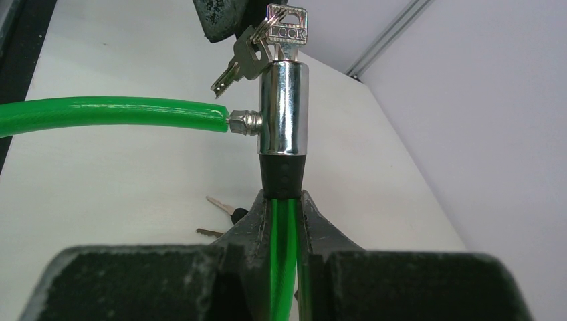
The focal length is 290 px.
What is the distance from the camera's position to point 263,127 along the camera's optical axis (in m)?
0.122

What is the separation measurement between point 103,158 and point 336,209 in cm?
28.2

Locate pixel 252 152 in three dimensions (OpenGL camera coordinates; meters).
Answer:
(-0.043, 0.010, -0.366)

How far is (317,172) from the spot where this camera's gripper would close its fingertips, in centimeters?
28.2

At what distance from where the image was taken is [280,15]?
11.7 centimetres

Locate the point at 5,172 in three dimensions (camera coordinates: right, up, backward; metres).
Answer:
(-0.197, -0.008, -0.199)

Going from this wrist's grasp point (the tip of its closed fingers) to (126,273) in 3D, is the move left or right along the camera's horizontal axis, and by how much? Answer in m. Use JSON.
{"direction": "left", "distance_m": 0.017}

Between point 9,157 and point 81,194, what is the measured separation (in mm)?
53

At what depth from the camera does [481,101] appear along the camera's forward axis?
1.971 feet

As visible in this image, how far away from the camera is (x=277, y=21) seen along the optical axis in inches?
4.59

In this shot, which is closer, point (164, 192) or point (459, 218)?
point (164, 192)

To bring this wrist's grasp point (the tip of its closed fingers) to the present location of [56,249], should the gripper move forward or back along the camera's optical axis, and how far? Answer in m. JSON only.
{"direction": "forward", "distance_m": 0.042}

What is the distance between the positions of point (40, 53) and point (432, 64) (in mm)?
742

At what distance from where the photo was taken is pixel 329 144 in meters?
0.495

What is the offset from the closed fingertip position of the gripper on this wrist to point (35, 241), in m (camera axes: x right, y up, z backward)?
(-0.164, -0.035, -0.038)

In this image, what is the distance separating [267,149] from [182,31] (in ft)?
1.312

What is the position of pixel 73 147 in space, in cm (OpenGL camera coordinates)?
(-17.8, 1.1, -23.7)

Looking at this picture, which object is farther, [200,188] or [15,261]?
[200,188]

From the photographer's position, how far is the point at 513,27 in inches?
22.59

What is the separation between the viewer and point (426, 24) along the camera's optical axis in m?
0.725

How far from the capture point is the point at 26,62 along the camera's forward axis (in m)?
0.259

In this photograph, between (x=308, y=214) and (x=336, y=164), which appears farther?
(x=336, y=164)

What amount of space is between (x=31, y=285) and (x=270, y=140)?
17.9 cm

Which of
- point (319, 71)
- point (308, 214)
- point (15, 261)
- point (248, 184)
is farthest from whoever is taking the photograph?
point (319, 71)

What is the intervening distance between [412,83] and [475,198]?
1.040 feet

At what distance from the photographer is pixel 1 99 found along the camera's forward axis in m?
0.229

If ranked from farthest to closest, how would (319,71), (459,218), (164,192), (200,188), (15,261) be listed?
(319,71) → (459,218) → (200,188) → (164,192) → (15,261)
